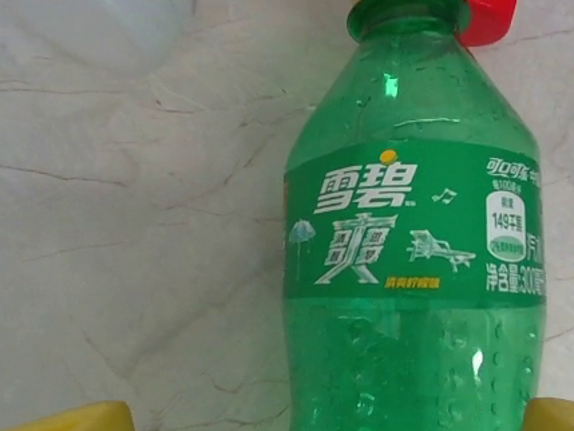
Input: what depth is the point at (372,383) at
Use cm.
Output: 9.7cm.
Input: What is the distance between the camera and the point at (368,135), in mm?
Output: 108mm.
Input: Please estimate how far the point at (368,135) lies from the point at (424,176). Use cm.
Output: 1.5cm.
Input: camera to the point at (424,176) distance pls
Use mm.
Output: 100mm.
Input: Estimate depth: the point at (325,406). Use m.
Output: 0.103m.
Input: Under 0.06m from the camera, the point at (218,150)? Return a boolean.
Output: False
